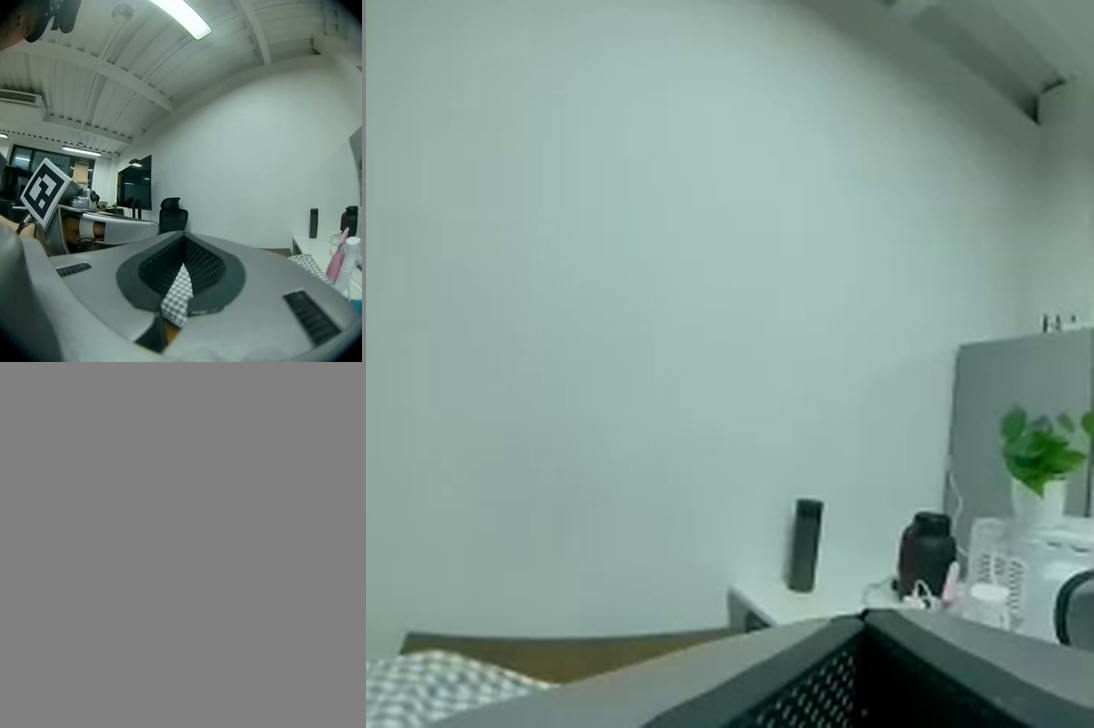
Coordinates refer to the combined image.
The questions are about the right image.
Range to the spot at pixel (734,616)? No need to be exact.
Approximately 1.0 meters

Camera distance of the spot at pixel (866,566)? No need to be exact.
Approximately 1.2 meters

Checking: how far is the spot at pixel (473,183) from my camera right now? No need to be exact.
Approximately 0.9 meters

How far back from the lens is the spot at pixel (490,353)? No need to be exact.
Approximately 0.9 meters

